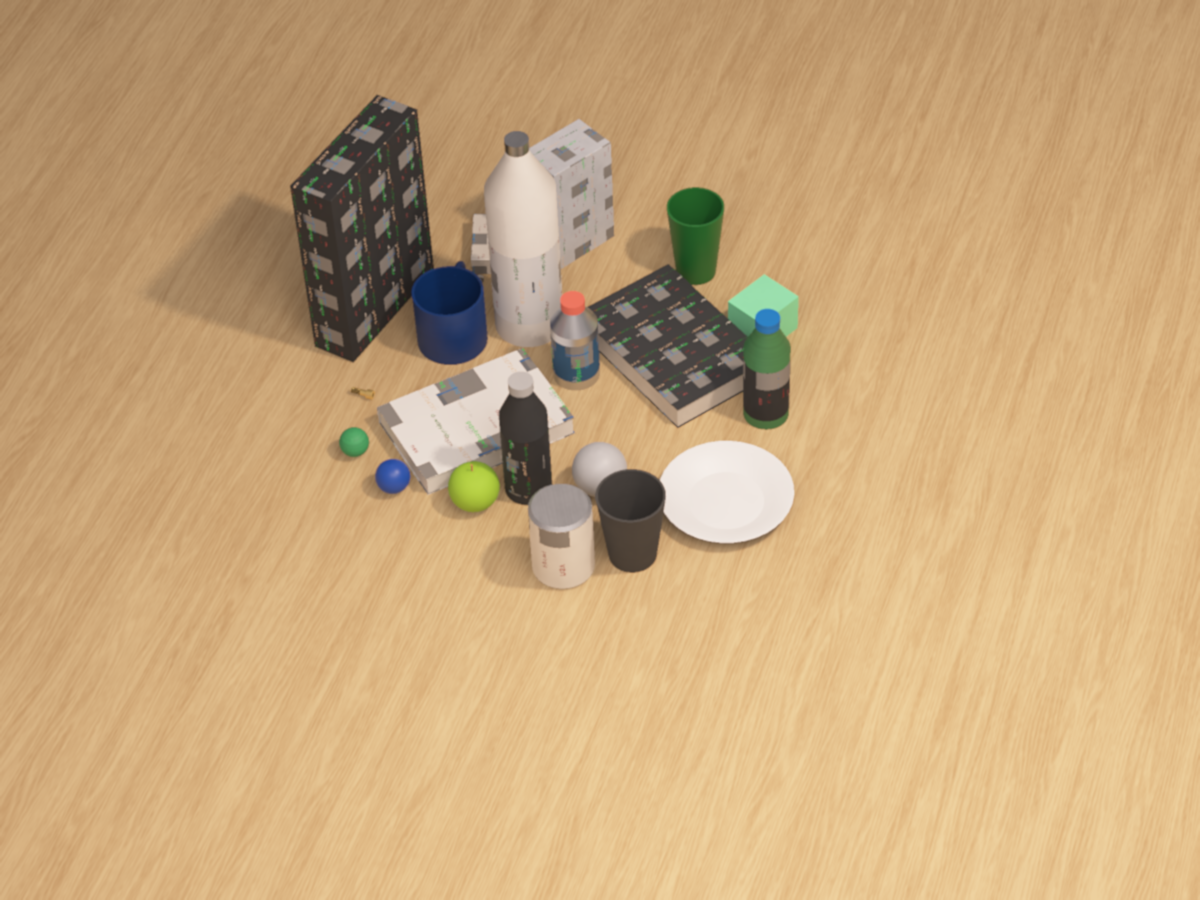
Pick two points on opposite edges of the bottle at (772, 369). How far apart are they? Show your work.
Actual size: about 5.5 cm
Edge pixels: (743, 369), (789, 369)
Apparent size = 789 - 743 = 46 px
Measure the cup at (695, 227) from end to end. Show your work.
Actual size: about 12.5 cm
Edge pixels: (695, 187), (695, 284)
Apparent size = 284 - 187 = 97 px
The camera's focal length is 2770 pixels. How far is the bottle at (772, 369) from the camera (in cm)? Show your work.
Distance from the camera = focal length * actual size / apparent size = 2770 * 5.5 / 46 = 331.2 cm
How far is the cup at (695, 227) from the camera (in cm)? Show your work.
Distance from the camera = focal length * actual size / apparent size = 2770 * 12.5 / 97 = 357.0 cm
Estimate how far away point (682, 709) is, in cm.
312.4
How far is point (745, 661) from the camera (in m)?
3.167
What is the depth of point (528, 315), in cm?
347.4
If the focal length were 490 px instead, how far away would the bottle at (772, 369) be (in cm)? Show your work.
Distance from the camera = focal length * actual size / apparent size = 490 * 5.5 / 46 = 58.6 cm
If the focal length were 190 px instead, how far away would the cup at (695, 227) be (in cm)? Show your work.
Distance from the camera = focal length * actual size / apparent size = 190 * 12.5 / 97 = 24.5 cm
